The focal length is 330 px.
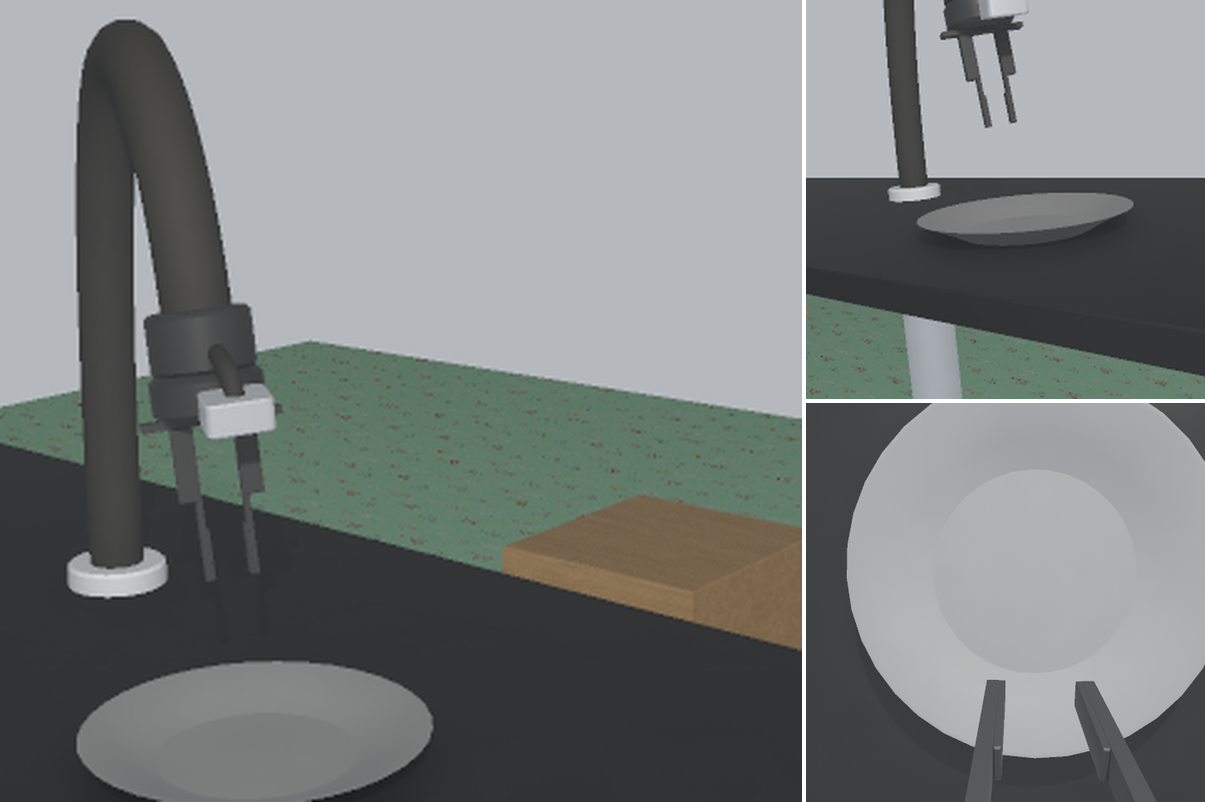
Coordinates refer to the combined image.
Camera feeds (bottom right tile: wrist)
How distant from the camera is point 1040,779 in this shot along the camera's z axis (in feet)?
0.816

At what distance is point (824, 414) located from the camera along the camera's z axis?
0.239 metres

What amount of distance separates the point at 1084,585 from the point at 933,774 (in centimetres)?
18.4

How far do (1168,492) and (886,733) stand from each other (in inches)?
10.36

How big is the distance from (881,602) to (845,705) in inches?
3.64

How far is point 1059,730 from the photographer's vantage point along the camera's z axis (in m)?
0.225

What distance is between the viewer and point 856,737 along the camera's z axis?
260mm

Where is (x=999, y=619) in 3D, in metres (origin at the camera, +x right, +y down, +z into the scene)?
(-0.004, 0.012, 0.236)

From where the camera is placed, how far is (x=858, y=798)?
0.869ft

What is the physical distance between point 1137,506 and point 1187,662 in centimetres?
10.6

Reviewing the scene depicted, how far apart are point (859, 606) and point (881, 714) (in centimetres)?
8.8

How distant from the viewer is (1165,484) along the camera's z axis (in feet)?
0.677

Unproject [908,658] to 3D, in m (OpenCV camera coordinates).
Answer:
(-0.067, 0.039, 0.233)

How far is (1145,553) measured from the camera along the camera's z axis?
22.0cm

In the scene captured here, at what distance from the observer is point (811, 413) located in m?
0.240

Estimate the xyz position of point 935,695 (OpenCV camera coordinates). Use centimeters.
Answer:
(-4.9, 6.4, 23.2)

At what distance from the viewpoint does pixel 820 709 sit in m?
0.261
